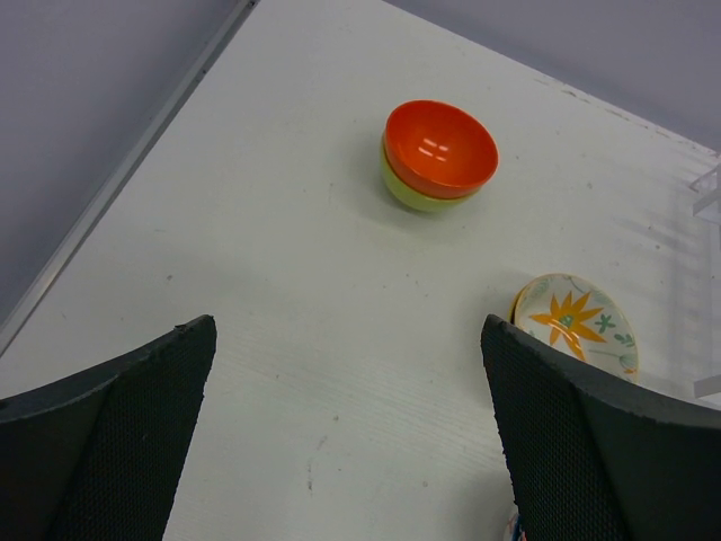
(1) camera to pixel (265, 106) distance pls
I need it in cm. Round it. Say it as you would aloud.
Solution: forty-eight centimetres
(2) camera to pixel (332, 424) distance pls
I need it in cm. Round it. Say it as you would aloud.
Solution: thirty-seven centimetres
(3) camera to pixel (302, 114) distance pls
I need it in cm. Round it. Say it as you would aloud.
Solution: forty-nine centimetres
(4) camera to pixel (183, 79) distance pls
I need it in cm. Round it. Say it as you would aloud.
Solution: forty-nine centimetres
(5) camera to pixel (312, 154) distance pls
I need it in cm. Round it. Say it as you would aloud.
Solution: forty-seven centimetres
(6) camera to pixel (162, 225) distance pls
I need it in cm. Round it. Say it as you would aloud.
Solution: forty centimetres
